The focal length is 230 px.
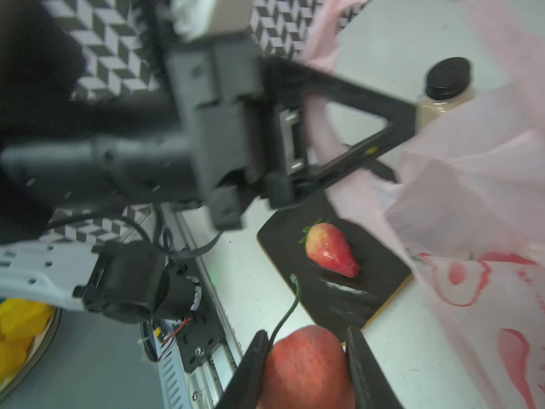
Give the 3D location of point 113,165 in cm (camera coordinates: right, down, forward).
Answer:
(-7.7, -1.8, 11.8)

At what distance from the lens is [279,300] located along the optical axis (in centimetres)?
30.7

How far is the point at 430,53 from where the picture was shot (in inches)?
14.80

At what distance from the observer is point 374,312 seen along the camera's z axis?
0.242m

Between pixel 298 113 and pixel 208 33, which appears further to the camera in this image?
pixel 298 113

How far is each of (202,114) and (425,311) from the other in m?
0.267

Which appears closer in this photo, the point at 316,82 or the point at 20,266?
the point at 316,82

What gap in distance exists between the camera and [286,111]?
0.109m

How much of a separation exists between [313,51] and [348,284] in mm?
237

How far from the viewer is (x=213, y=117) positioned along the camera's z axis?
0.086m

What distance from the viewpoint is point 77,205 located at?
0.443 feet

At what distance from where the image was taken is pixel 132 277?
28.1 cm

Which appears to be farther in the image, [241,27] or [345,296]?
[345,296]

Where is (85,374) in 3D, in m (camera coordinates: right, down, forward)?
(-0.317, 0.271, 0.414)

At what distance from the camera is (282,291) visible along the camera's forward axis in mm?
311

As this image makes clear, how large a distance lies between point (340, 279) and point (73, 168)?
26.0 centimetres

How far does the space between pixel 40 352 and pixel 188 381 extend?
1.340 feet

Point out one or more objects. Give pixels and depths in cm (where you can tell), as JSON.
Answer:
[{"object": "black square tray", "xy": [357, 301], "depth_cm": 25.5}, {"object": "thin green stem", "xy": [286, 317]}]
